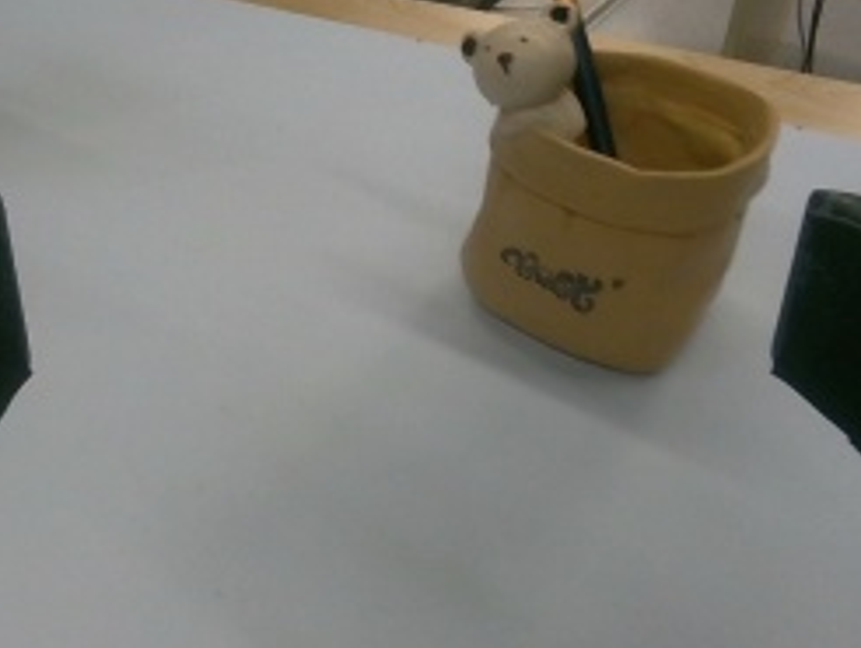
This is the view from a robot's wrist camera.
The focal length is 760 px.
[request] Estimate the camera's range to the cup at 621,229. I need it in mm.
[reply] 208 millimetres
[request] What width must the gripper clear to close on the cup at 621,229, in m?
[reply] 0.074 metres
